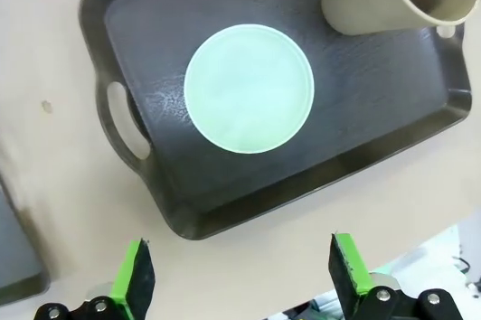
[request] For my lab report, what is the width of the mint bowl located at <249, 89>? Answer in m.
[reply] Close to 0.114m.
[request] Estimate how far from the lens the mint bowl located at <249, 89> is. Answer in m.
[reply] Close to 0.288m.
